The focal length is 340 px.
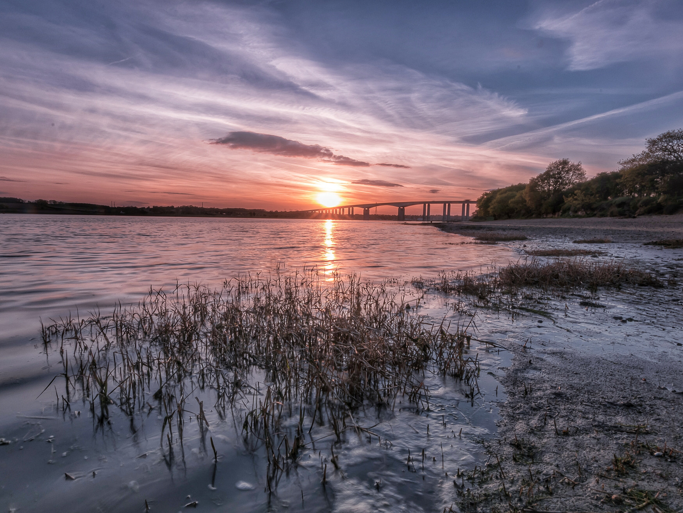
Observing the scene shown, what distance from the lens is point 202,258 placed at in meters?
20.1

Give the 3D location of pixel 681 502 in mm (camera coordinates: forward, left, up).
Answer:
(2443, -2451, -1770)

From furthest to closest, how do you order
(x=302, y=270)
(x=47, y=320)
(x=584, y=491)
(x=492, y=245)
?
(x=492, y=245) → (x=302, y=270) → (x=47, y=320) → (x=584, y=491)

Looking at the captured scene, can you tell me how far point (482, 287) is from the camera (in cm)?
1014

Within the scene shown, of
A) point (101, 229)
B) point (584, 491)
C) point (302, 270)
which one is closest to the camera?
point (584, 491)

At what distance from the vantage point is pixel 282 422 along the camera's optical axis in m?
3.80

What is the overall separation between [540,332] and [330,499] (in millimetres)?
5646

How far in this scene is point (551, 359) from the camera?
5.33 m

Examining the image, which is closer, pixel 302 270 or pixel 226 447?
pixel 226 447

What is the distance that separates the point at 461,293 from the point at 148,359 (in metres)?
8.33

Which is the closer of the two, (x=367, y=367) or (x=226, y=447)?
(x=226, y=447)

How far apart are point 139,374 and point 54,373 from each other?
1719 millimetres

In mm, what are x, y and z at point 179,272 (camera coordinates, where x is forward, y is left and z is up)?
(14644, 6824, -690)

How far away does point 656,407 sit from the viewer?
3.78 m

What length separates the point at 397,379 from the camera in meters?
4.43

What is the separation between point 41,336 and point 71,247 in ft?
74.8

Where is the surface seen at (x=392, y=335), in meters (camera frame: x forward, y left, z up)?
(5.45, -0.82, -1.26)

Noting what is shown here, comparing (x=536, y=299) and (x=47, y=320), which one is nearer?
(x=47, y=320)

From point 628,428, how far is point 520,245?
88.4ft

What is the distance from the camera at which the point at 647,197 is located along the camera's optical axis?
51.6 meters

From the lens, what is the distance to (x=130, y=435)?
3597mm

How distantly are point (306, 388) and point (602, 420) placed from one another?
3289mm

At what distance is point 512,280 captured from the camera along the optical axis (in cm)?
1125
